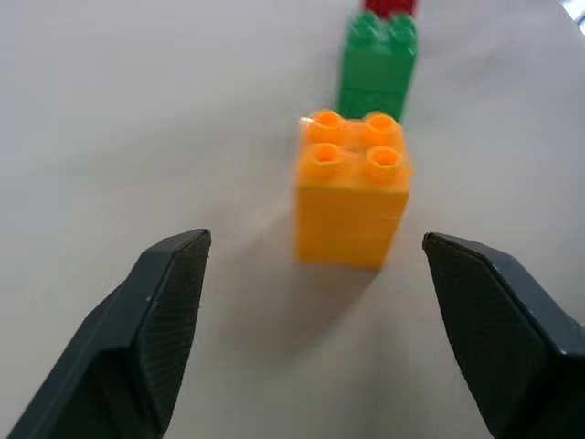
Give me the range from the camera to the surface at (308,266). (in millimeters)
127
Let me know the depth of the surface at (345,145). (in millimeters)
113
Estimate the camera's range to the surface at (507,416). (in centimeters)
6.3
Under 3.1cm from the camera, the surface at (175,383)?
No
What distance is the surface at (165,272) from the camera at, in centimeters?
6.9
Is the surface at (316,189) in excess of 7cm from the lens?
Yes
